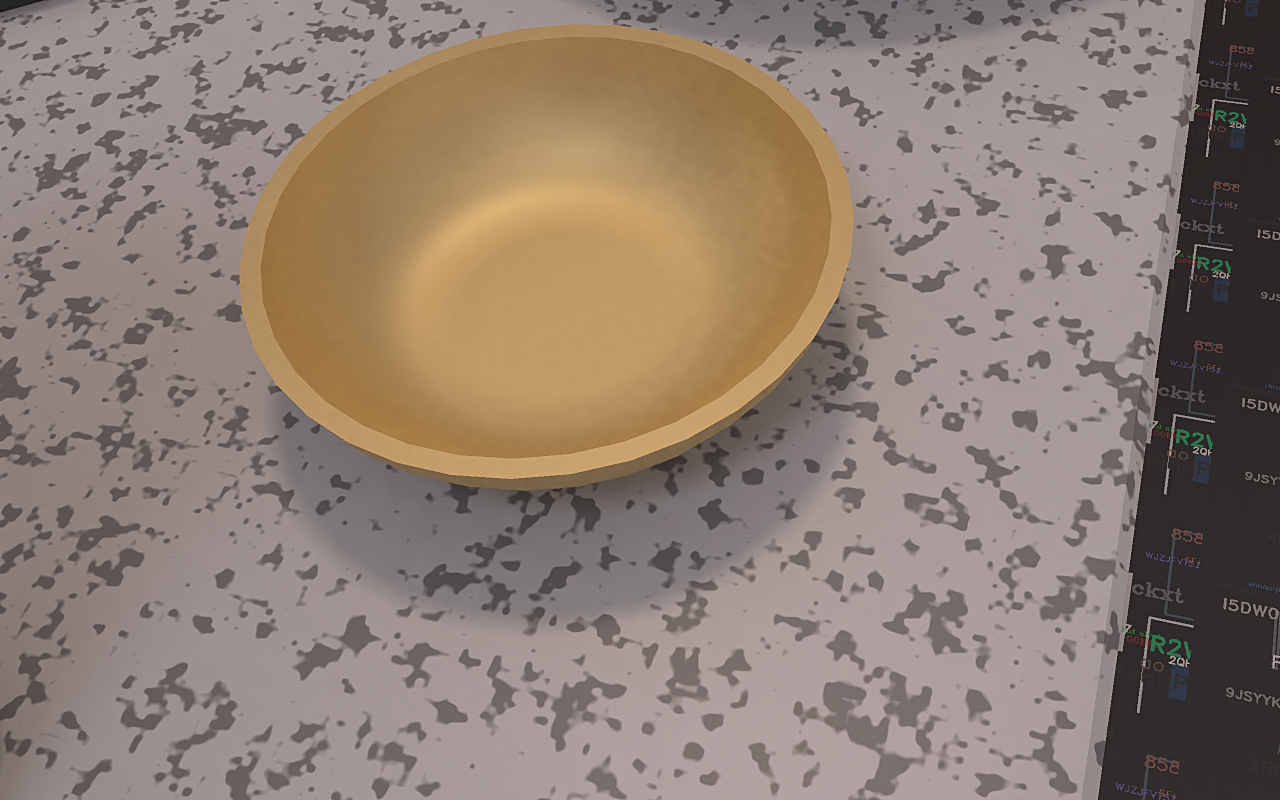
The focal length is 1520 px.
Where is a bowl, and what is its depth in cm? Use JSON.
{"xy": [547, 255], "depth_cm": 23.2}
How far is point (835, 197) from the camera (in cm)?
20.8
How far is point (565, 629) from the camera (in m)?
0.197
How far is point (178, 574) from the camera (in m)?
0.208
